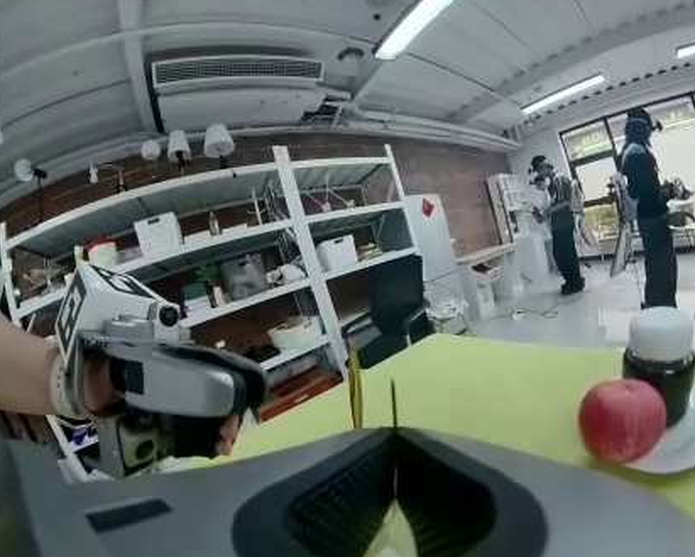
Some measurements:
- If you stretched a string from the point at (574, 334) straight to the point at (492, 271), how long would it be? Report lengths in metres.
- 1.13 meters
- does the point at (301, 363) exceed 4 meters in distance from the camera
- no
- Looking at this photo, is the point at (492, 271) farther from the camera than the point at (457, 207)?
- no
